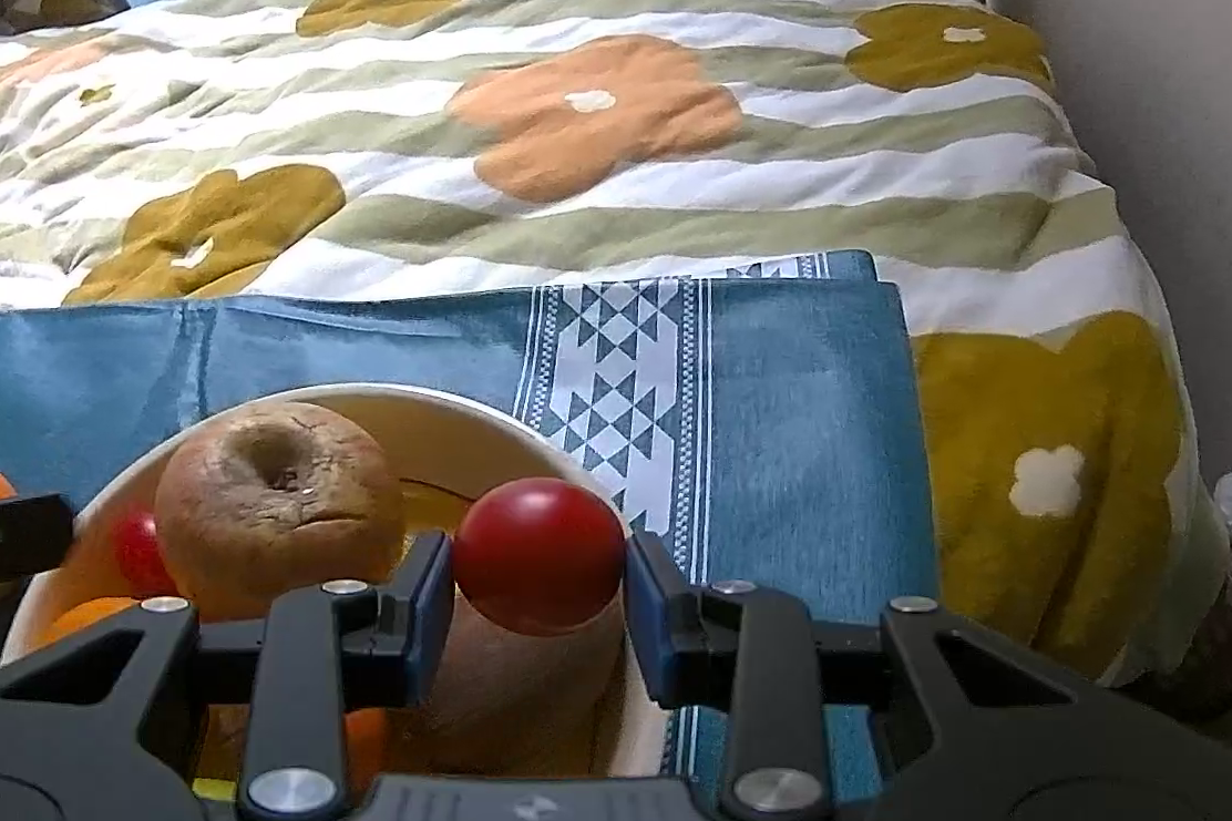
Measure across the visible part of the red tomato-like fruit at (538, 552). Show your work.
Physical size: about 2.7 cm
Endpoints: (530, 635), (546, 477)
Size in the image = sqrt((546 - 530)^2 + (635 - 477)^2) = 159 px
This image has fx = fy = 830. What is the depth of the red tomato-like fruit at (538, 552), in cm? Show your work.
Distance from the camera = focal length * physical size / size in the image = 830 * 2.7 / 159 = 14.1 cm
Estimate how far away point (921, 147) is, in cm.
63.6
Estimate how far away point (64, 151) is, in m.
0.932
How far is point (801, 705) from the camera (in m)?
0.070
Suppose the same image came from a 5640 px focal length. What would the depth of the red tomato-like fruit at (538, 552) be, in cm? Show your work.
Distance from the camera = focal length * physical size / size in the image = 5640 * 2.7 / 159 = 95.8 cm
